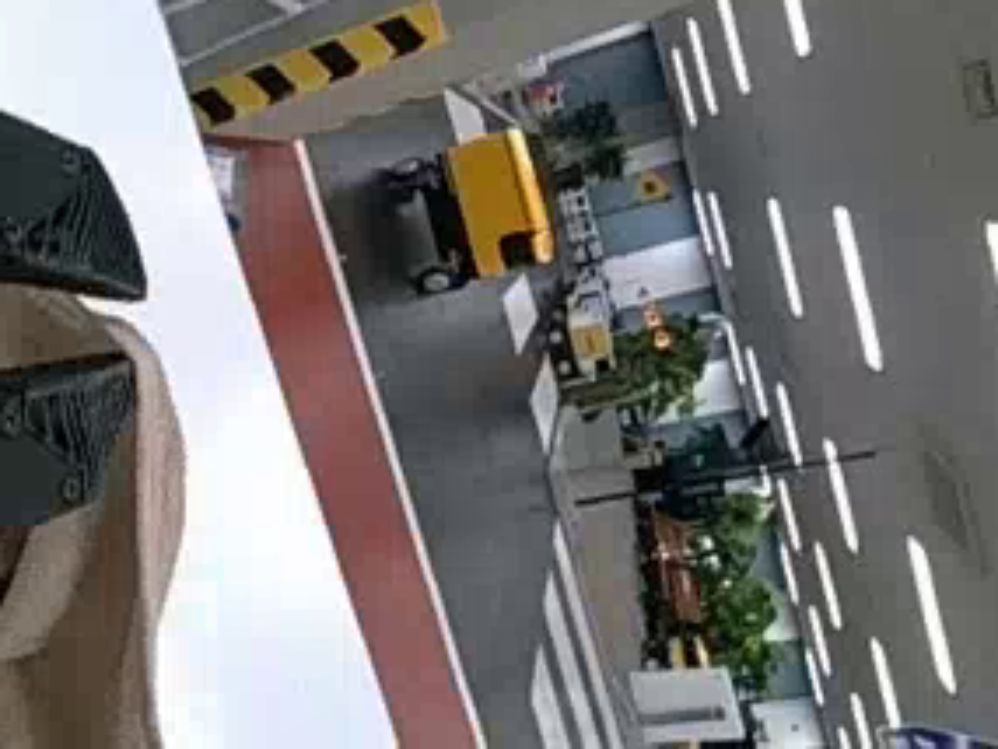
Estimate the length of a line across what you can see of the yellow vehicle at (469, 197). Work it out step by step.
True size ≈ 68.4 cm
Endpoints: (455, 148), (491, 273)
Apparent size = sqrt((491 - 455)^2 + (273 - 148)^2) = 130 px
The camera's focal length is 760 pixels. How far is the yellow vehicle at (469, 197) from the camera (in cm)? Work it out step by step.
Depth = focal length * true size / apparent size = 760 * 68.4 / 130 = 399.9 cm
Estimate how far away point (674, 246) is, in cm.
1010.6
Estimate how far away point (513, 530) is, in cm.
492.8
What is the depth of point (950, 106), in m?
3.56
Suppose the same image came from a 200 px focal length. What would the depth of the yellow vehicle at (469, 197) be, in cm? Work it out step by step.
Depth = focal length * true size / apparent size = 200 * 68.4 / 130 = 105.2 cm
